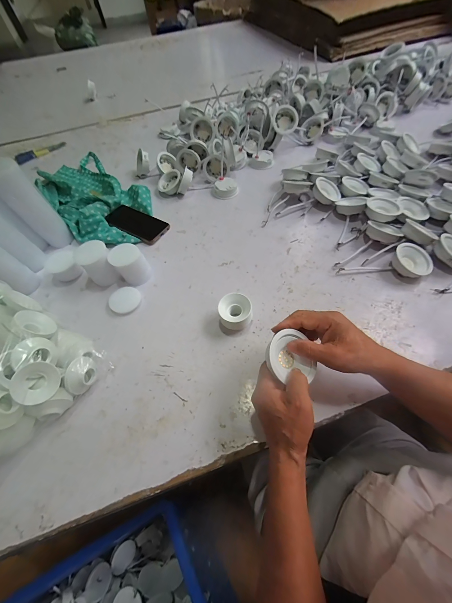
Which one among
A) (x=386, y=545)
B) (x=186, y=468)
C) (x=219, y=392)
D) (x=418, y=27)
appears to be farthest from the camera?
(x=418, y=27)

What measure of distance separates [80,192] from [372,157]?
0.79 metres

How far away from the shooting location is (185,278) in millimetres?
529

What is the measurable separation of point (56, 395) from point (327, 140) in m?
0.94

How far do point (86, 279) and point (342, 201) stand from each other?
60.5 cm

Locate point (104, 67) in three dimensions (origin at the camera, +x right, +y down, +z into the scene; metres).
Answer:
(-0.634, -1.218, 1.296)

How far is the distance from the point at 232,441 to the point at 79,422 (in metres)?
0.24

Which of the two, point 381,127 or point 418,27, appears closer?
point 381,127

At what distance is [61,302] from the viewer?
0.52 m

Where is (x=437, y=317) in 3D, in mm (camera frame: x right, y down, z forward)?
(367, 28, 431)

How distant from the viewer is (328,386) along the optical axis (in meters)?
0.38

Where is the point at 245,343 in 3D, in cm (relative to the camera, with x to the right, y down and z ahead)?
(3.3, 7.3, 43.2)

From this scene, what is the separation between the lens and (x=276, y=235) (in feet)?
1.87

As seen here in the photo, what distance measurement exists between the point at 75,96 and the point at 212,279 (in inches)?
51.74

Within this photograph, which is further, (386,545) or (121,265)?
(121,265)

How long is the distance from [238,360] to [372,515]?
0.813ft

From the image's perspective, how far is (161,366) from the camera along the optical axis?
424mm

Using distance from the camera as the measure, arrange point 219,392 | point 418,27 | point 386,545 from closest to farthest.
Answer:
point 386,545, point 219,392, point 418,27

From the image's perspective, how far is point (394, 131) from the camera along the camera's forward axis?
2.510 feet

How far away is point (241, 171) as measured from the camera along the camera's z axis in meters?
0.72

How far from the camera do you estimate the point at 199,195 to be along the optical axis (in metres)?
0.68

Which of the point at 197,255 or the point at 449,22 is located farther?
the point at 449,22

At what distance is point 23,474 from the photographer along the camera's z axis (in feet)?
1.16
